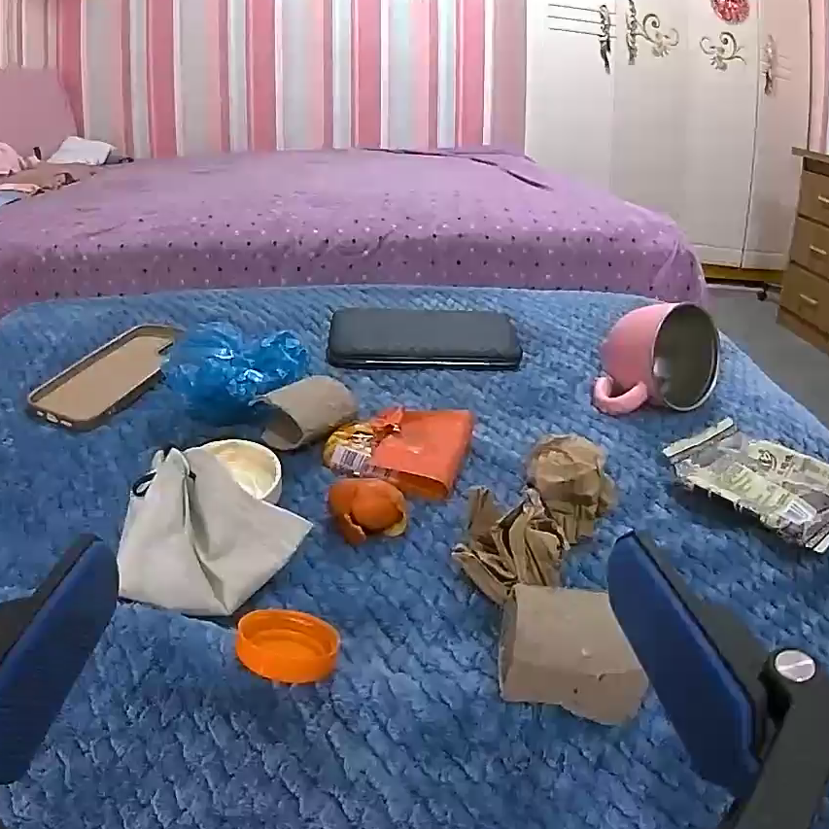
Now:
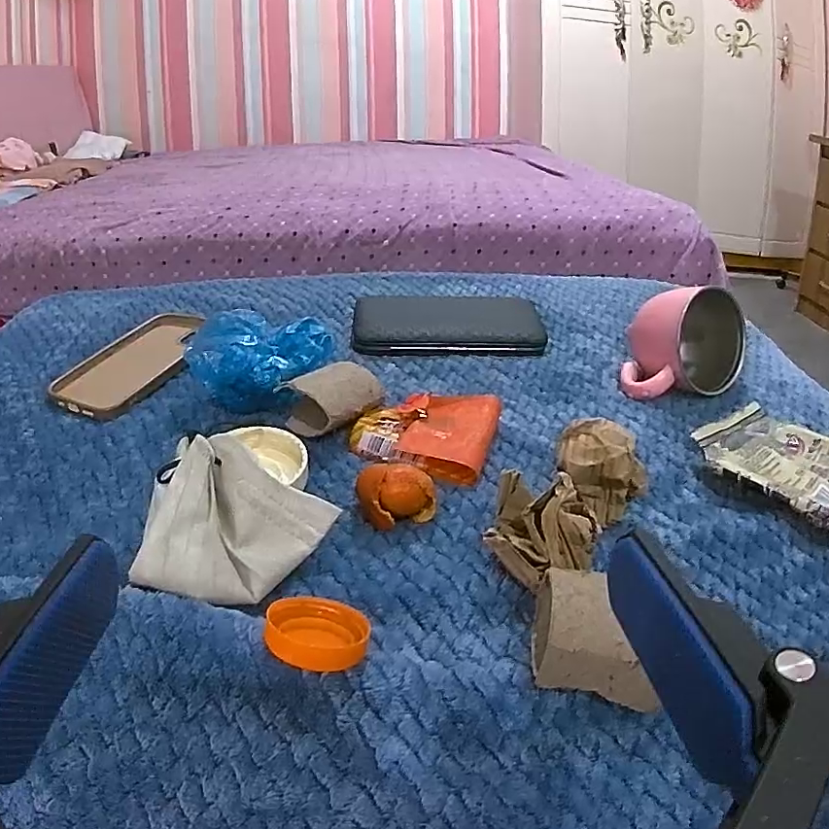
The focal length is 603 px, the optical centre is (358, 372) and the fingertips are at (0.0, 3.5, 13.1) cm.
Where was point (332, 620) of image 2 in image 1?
[302, 632]
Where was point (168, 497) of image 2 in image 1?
[143, 509]
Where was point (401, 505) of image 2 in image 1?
[373, 520]
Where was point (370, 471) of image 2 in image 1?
[343, 486]
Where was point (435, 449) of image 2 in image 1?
[408, 464]
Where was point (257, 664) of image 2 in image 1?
[228, 674]
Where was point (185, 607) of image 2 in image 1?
[159, 618]
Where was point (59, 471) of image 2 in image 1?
[38, 481]
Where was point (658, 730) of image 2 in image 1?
[623, 743]
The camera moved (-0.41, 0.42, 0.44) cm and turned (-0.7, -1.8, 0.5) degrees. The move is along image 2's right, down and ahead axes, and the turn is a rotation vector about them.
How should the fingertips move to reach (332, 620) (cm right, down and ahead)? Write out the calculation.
Match in image 1: (302, 632)
Lens distortion: too large to triangulate
Depth by eye ≈ 22.3 cm
Right of the camera ≈ -1.1 cm
Down from the camera ≈ 9.8 cm
Offset = (right, down, depth) - fingertips = (-1.1, 9.8, 22.3) - (0.0, 3.5, 13.1) = (-1.1, 6.3, 9.2) cm
Between the fingers? no
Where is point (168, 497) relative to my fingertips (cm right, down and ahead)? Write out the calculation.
Match in image 1: (143, 509)
Lens distortion: small
Without the rotation = (143, 509) rotated by (0.7, 1.8, -0.5) degrees = (166, 502)
Parallax in y = 502 - 497 = 5 px, too small to triangulate
Depth by eye ≈ 26.6 cm
Right of the camera ≈ -8.8 cm
Down from the camera ≈ 5.8 cm
Offset = (right, down, depth) - fingertips = (-8.8, 5.8, 26.6) - (0.0, 3.5, 13.1) = (-8.8, 2.3, 13.5) cm
Between the fingers? no
